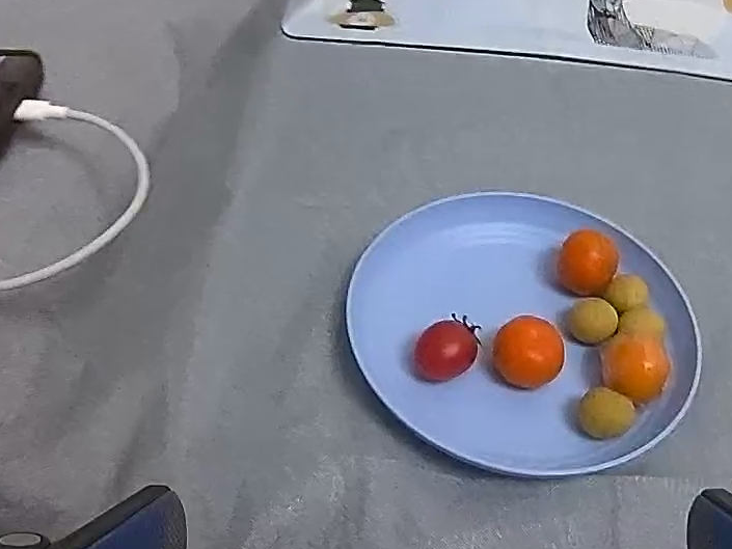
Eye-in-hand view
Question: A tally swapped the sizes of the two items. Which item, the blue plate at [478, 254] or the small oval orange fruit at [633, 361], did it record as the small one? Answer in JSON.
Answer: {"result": "the blue plate"}

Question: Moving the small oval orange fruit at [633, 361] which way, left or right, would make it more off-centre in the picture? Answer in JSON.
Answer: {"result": "right"}

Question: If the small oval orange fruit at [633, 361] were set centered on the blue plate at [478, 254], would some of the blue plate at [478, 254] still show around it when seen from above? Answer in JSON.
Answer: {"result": "yes"}

